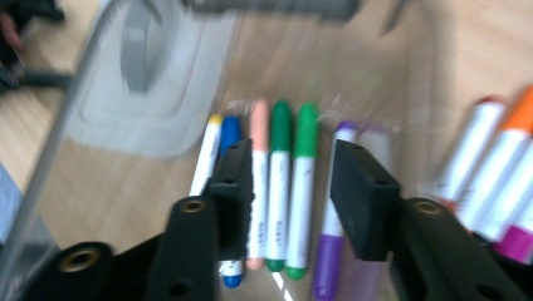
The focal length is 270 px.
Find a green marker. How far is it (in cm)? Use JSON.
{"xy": [308, 116], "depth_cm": 22.0}
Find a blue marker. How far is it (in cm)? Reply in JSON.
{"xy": [234, 124], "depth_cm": 23.9}
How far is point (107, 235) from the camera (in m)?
0.252
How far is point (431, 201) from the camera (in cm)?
7.4
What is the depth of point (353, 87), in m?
0.241
